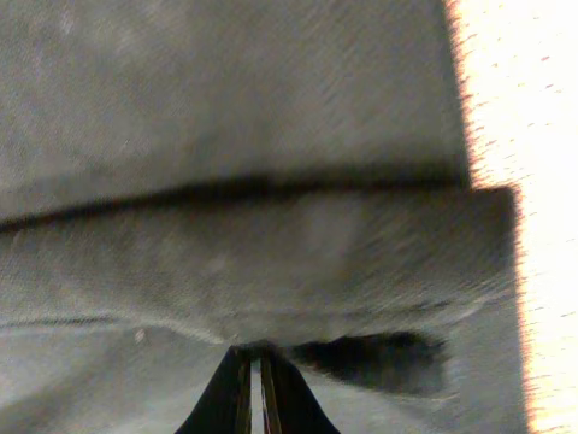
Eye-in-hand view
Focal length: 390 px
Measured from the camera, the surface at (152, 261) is 9.1cm away.
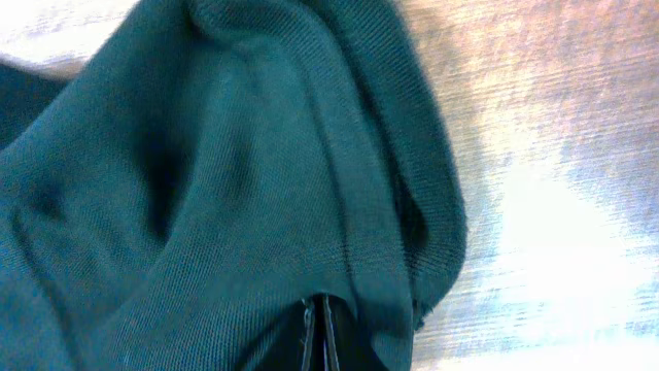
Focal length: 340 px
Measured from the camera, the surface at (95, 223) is 11.1cm away.
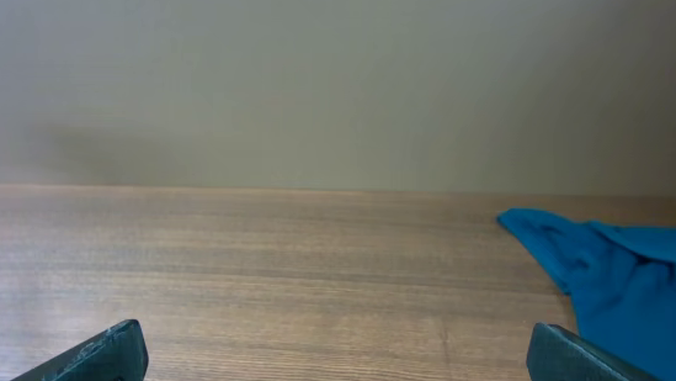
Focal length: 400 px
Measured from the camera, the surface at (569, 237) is 47.4cm away.
